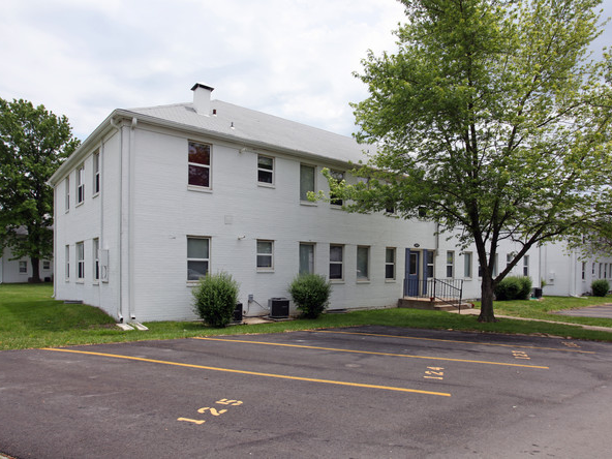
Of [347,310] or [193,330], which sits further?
[347,310]

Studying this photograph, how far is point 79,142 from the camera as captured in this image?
42.4 metres

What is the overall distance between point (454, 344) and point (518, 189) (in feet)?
15.6

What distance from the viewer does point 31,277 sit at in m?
44.0

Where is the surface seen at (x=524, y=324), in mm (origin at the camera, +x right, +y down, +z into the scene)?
(7628, 3300, 15218)

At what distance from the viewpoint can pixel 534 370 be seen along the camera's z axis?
8031 mm

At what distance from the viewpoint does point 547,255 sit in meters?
34.3

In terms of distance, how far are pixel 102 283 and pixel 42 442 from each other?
11.6m

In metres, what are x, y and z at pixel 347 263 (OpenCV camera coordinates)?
(1.84, 1.48, 19.16)

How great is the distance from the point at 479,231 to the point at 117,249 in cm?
1201

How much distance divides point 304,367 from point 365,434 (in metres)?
3.30

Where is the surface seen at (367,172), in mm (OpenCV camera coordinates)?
(2326, -2167, 16484)

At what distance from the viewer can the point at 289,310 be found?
55.3 ft

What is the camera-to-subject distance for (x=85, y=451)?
411 centimetres

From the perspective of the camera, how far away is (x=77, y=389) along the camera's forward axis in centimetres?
618

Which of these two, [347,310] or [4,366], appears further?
[347,310]

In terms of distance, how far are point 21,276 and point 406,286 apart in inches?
1695

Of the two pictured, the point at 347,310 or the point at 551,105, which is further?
the point at 347,310

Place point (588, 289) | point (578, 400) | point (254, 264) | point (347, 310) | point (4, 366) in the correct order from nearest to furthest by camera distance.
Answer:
point (578, 400) < point (4, 366) < point (254, 264) < point (347, 310) < point (588, 289)

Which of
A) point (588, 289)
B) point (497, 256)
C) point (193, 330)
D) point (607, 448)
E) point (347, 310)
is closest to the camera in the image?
point (607, 448)

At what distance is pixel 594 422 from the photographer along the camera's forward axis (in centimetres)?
525

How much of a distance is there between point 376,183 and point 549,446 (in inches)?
439

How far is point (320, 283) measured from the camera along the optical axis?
16.2m
